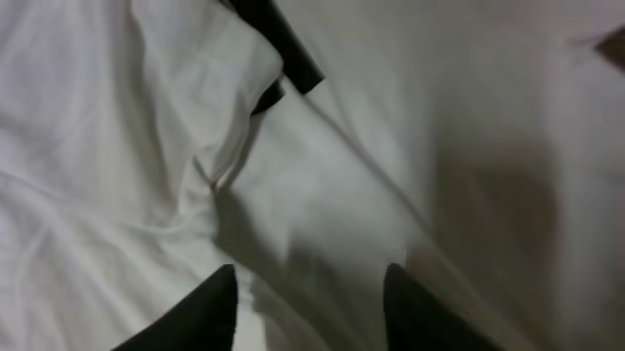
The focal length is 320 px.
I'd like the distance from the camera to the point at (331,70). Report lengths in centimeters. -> 14.9 centimeters
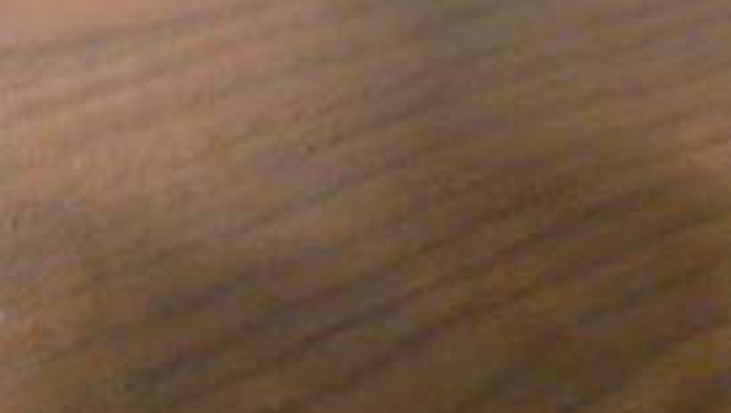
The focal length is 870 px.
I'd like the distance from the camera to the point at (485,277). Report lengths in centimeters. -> 12.5 centimeters
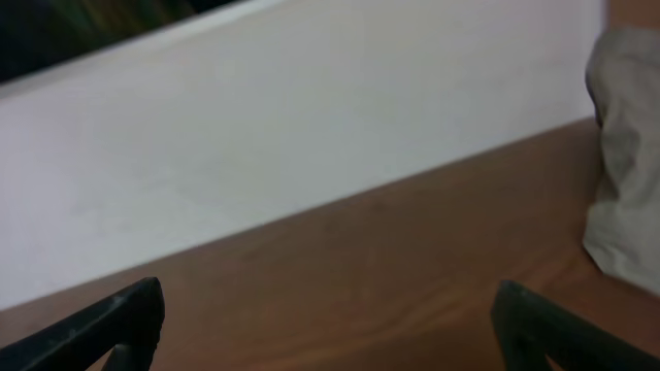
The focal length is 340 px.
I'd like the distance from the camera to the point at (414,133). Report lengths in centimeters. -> 60.6 centimeters
